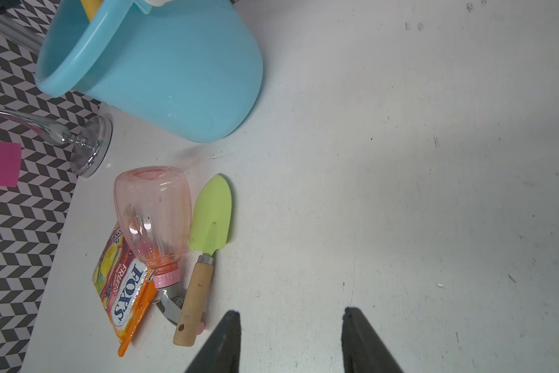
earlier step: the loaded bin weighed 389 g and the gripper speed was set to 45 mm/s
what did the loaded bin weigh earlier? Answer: 389 g
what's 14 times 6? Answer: 84
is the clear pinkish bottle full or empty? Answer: it looks empty
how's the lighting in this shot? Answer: it's a bit dim and soft, but everything is still easy to make out.
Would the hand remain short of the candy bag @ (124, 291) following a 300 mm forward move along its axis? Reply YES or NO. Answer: NO.
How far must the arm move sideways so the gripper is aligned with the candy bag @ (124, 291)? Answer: Left by 209 mm.
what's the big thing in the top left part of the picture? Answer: it's a light blue plastic bucket.
